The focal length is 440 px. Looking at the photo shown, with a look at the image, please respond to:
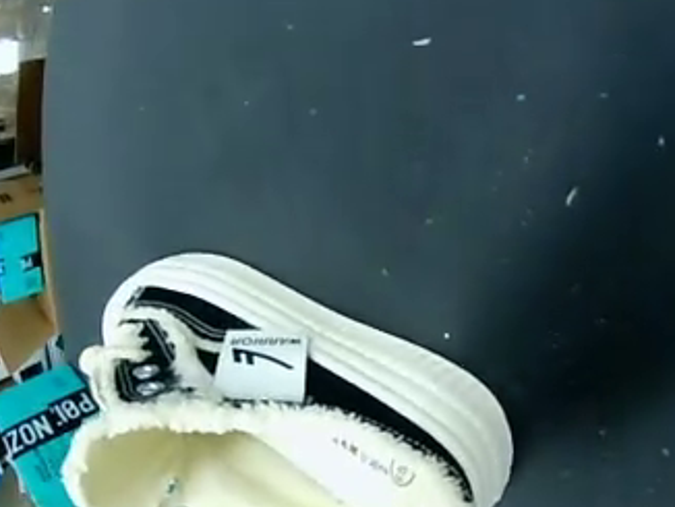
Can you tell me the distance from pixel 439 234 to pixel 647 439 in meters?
0.109

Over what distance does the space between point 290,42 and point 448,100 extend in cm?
8.1

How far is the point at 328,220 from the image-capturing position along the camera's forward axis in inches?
7.56

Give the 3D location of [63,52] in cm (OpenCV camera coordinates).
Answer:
(-27.7, -23.6, 36.2)

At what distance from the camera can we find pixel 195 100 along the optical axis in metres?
0.233

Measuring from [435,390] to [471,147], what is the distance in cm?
8.8

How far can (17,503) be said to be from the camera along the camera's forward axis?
1.679 meters

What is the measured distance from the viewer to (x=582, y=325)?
0.130 m

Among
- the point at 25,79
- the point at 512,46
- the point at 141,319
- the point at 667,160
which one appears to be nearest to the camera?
the point at 667,160

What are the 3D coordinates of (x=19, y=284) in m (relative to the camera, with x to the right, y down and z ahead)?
(-1.091, 0.035, 1.220)

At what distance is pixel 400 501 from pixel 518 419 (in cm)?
5.7

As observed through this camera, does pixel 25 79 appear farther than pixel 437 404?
Yes

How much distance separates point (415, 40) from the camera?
14.9 centimetres

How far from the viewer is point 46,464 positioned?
37.0 centimetres

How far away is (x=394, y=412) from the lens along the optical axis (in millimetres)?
141

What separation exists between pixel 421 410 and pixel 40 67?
204.8 centimetres

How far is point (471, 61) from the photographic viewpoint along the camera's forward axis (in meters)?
0.138

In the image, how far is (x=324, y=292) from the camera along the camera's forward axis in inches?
7.94

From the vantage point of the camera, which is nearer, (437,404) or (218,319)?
(437,404)

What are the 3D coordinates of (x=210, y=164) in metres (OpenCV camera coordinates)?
(-0.070, -0.053, 0.236)

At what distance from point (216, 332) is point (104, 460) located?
7.5 cm

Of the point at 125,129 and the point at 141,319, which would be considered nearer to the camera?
the point at 141,319

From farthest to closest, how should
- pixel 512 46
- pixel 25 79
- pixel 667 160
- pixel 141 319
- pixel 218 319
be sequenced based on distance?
pixel 25 79 → pixel 141 319 → pixel 218 319 → pixel 512 46 → pixel 667 160
